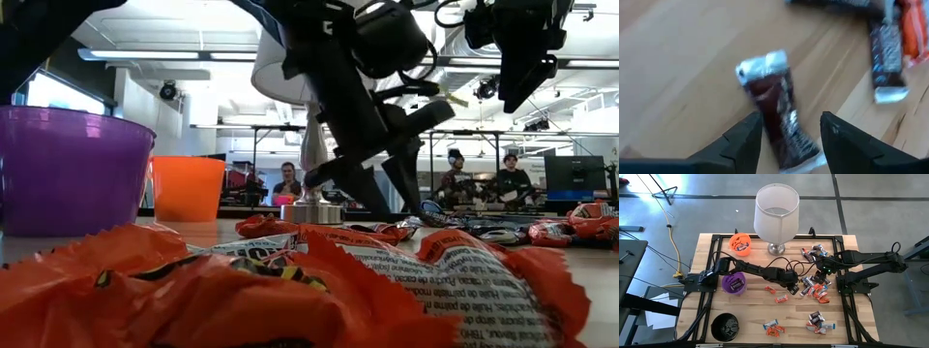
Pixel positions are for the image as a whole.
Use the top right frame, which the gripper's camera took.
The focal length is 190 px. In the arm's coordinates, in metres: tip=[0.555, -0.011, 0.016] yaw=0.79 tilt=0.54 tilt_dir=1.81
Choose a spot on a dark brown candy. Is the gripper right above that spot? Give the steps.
Dark brown candy: at (775, 111)
Spot straight below the gripper: (788, 120)
Offset right in the image ≈ -0.008 m
Offset up in the image ≈ 0.005 m
Image right, in the arm's axes = (cos(yaw), sin(yaw)) = (cos(0.79), sin(0.79)) = (0.704, 0.710)
Image up, in the arm's axes = (-sin(yaw), cos(yaw)) = (-0.710, 0.704)
Move = offset right × image right + offset up × image up = -0.008 × (0.704, 0.710) + 0.005 × (-0.710, 0.704) = (-0.009, -0.002) m
Target = tip + move = (0.555, -0.011) + (-0.009, -0.002) = (0.546, -0.013) m
Distance to move = √((-0.009)² + (-0.002)²) = 0.009 m
Lined up (within 0.02 m)? 0.009 < 0.02, so yes
